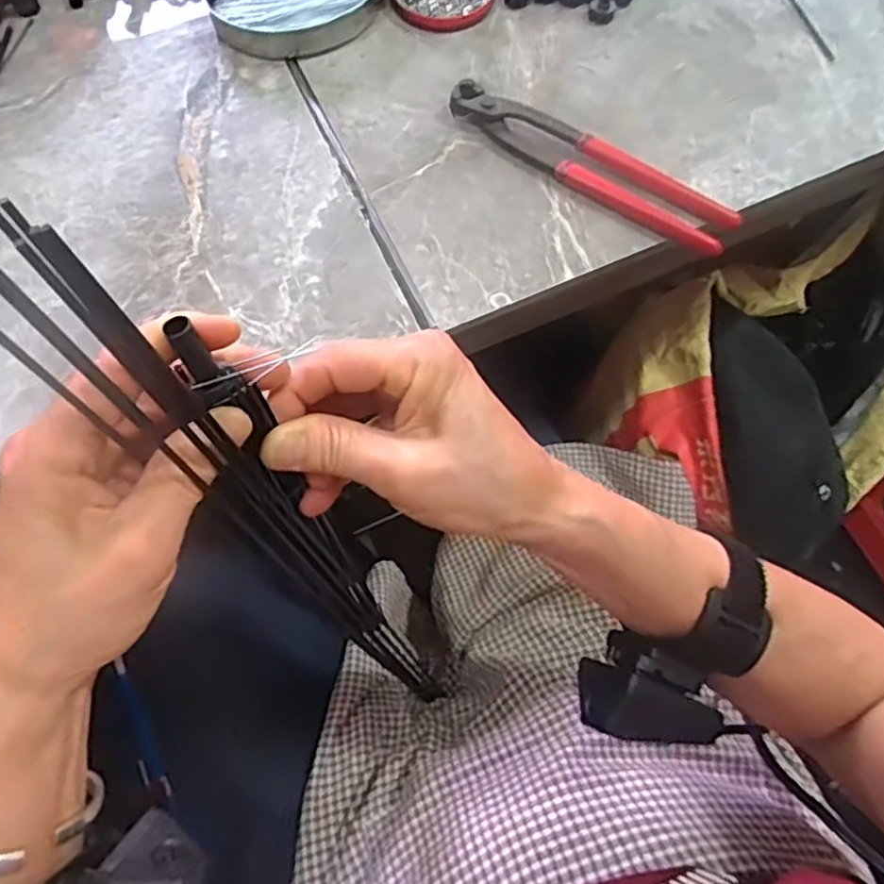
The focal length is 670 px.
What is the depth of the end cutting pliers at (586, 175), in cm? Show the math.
Edges: (450, 98), (723, 246)
Real span parallel to the image plane ≈ 20.4 cm
Span in pixels = sqrt((723 - 450)^2 + (246 - 98)^2) = 311 px
Distance = focal length * real span / span in pixels = 670 * 20.4 / 311 = 43.9 cm
